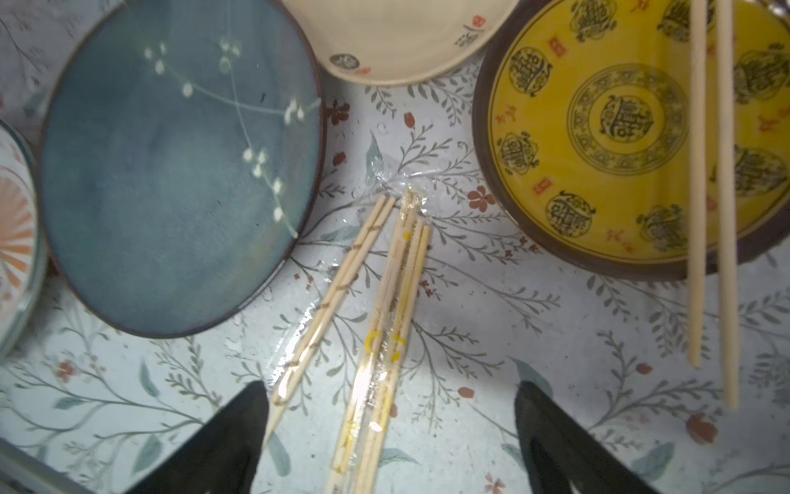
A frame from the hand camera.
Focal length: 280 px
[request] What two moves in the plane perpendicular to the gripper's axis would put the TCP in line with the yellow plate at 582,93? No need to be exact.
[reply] Right: 10 centimeters, up: 9 centimeters.
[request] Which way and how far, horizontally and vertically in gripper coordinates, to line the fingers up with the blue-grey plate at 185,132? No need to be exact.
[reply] Left: 15 centimeters, up: 7 centimeters.
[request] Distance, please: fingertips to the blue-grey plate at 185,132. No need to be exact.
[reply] 21 centimeters.
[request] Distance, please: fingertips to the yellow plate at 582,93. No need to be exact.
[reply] 17 centimeters.
